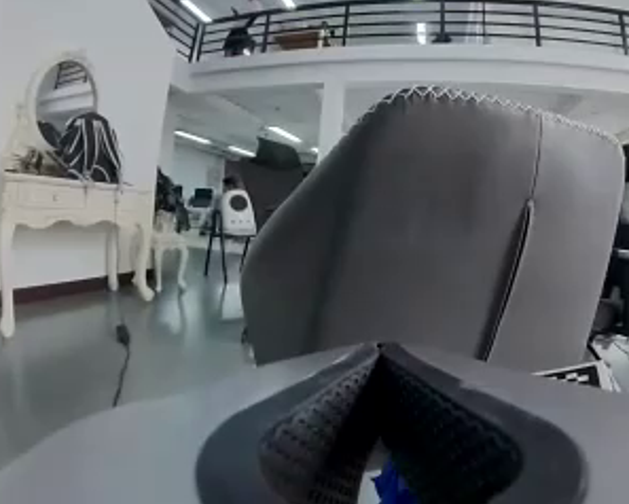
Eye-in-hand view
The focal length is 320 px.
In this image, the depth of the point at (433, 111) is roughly 0.17 metres.
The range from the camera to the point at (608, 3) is 1.89 metres.
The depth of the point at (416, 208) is 0.20 metres.
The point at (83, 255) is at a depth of 1.73 metres.
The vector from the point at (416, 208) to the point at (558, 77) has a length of 3.23 metres.
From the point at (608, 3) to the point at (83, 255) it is 5.24 metres.
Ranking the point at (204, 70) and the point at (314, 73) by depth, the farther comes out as the point at (204, 70).
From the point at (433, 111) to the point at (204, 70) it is 4.23 metres.
